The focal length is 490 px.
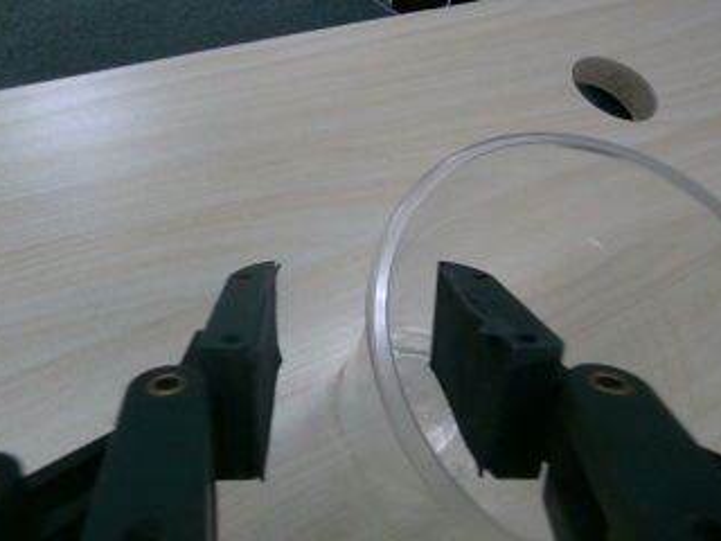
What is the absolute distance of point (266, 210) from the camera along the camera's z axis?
0.186m

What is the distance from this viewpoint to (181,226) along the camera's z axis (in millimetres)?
174

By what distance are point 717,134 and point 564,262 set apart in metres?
0.147

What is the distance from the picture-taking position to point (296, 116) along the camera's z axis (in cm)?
21.4

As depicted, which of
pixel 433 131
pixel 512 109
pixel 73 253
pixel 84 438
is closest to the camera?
pixel 84 438

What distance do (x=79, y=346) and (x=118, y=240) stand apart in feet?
0.131

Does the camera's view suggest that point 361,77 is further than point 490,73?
No

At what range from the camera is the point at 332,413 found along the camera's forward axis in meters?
0.155

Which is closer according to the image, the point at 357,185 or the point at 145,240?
the point at 145,240

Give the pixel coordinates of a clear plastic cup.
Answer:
(568, 334)

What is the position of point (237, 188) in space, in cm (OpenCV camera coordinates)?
(-4.8, -3.2, 18.8)

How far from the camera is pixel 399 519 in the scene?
0.476 feet

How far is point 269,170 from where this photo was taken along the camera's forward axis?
196 mm

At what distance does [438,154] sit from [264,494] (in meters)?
0.156

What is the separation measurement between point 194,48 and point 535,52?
1.076 metres

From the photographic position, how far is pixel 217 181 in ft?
0.614

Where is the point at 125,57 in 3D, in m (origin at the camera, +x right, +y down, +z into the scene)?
(-0.541, -0.490, 1.076)

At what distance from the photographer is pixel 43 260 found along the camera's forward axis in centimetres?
15.5
